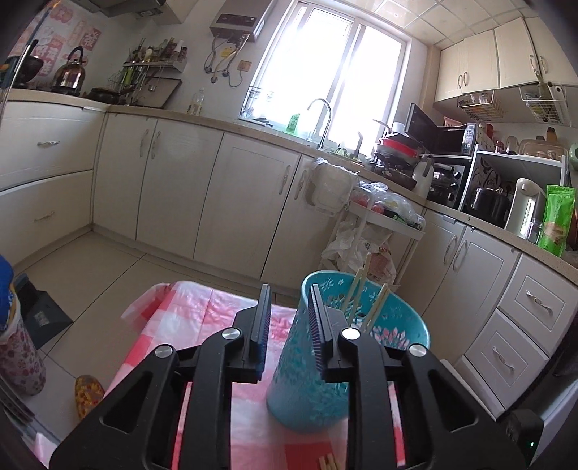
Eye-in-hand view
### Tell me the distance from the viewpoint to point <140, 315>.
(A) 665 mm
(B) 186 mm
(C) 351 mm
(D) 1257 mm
(C)

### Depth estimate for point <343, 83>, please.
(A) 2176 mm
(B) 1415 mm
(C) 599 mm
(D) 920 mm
(B)

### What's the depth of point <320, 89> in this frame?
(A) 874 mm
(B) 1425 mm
(B)

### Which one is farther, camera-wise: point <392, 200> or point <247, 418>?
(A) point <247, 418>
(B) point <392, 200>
(B)

